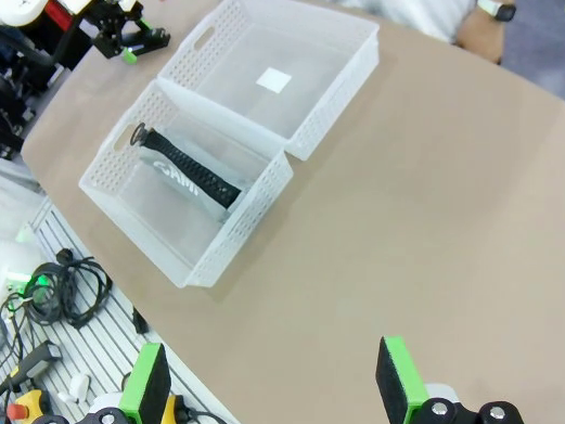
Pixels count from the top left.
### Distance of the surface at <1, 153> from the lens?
Approximately 2398 millimeters.

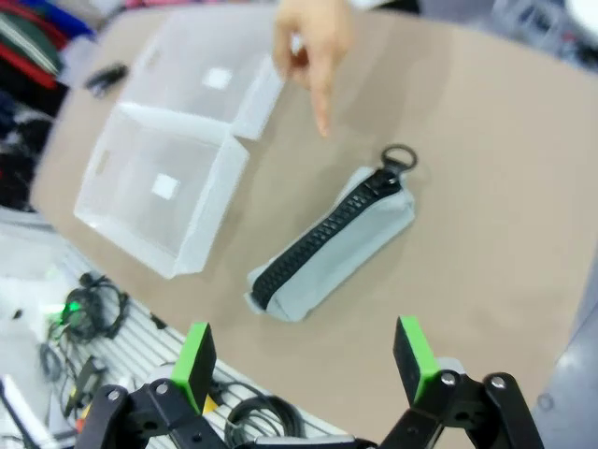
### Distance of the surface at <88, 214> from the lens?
Approximately 545 millimeters.

